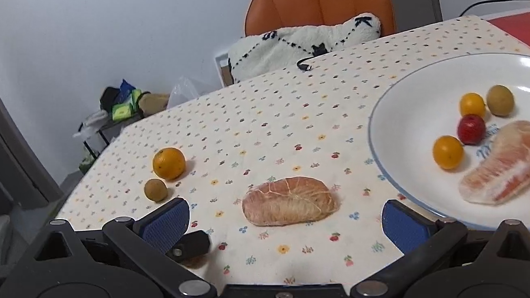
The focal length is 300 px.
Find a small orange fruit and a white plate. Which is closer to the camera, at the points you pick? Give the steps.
Small orange fruit: at (168, 163), depth ≈ 30.6 cm
White plate: at (418, 108), depth ≈ 23.6 cm
Comparison: 23.6 < 30.6
Closer to the camera: white plate
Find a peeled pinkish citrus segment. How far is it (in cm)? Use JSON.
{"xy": [508, 171], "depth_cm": 14.4}
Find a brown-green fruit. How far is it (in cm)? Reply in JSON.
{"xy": [499, 97], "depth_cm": 19.6}
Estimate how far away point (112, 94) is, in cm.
165.1
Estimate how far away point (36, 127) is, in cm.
193.0
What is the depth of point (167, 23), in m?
1.554
